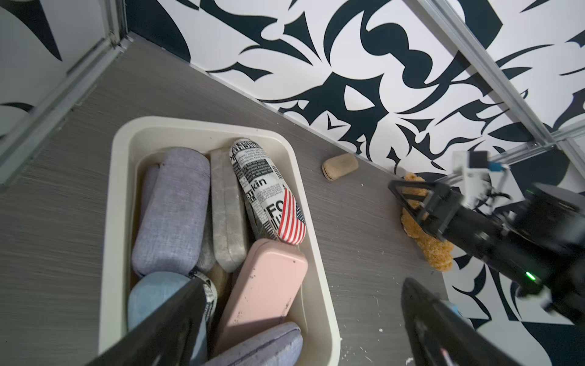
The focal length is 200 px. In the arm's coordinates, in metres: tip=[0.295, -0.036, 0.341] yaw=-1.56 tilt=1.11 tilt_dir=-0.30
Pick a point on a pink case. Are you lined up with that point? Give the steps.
Pink case: pixel (269, 281)
Going straight down, the gripper lands at: (211, 302)
Gap right in the image ≈ 0.050 m
Gap up in the image ≈ 0.020 m
Image right, in the arm's axes = (cos(yaw), sin(yaw)) = (cos(-1.56), sin(-1.56)) = (0.011, -1.000)
Image up, in the arm's axes = (-sin(yaw), cos(yaw)) = (1.000, 0.011)
Move = gap right × image right + gap up × image up = 0.050 × (0.011, -1.000) + 0.020 × (1.000, 0.011) = (0.021, -0.050) m
Goal = tip + move = (0.295, -0.036) + (0.021, -0.050) = (0.316, -0.086) m
Distance to move = √(0.021² + (-0.050)²) = 0.054 m
Lined up (within 0.02 m)? 0.054 ≥ 0.02, so no
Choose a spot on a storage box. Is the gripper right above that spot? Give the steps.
Storage box: pixel (149, 135)
Going straight down, the gripper lands at: (211, 302)
Gap right in the image ≈ -0.109 m
Gap up in the image ≈ 0.155 m
Image right, in the arm's axes = (cos(yaw), sin(yaw)) = (cos(-1.56), sin(-1.56)) = (0.011, -1.000)
Image up, in the arm's axes = (-sin(yaw), cos(yaw)) = (1.000, 0.011)
Move = gap right × image right + gap up × image up = -0.109 × (0.011, -1.000) + 0.155 × (1.000, 0.011) = (0.154, 0.111) m
Goal = tip + move = (0.295, -0.036) + (0.154, 0.111) = (0.449, 0.075) m
Distance to move = √(0.154² + 0.111²) = 0.190 m
Lined up (within 0.02 m)? 0.190 ≥ 0.02, so no
